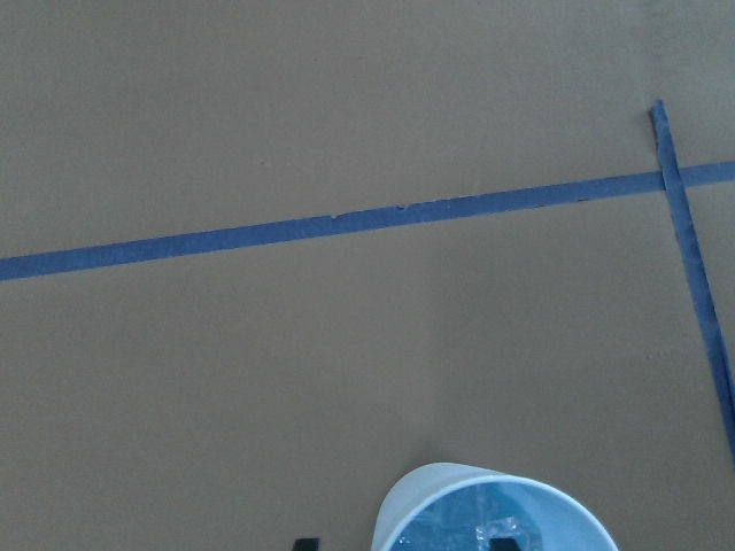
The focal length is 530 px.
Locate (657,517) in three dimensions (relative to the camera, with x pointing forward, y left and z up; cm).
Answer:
(23.7, -12.9, -10.6)

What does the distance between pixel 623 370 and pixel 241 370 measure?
173 millimetres

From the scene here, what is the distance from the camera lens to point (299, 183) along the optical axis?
0.250m

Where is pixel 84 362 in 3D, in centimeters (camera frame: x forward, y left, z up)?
(23.2, 12.3, -3.6)

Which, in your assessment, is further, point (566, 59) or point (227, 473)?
point (566, 59)

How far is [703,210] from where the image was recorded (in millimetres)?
260

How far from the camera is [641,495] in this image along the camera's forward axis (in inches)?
9.36

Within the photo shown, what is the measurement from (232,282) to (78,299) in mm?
67

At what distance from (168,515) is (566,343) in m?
0.191

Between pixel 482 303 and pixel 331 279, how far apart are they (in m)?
0.071

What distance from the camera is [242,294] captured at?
241 millimetres

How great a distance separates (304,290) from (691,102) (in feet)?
0.709

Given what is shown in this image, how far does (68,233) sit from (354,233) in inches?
5.06

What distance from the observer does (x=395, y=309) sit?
0.244 metres

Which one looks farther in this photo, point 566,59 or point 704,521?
point 566,59

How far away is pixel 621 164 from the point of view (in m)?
0.261

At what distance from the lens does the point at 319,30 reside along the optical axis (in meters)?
0.262

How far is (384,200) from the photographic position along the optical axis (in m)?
0.251

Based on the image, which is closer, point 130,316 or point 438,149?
point 130,316

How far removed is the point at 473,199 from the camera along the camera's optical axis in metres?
0.254

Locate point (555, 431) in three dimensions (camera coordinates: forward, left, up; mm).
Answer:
(240, -84, -69)
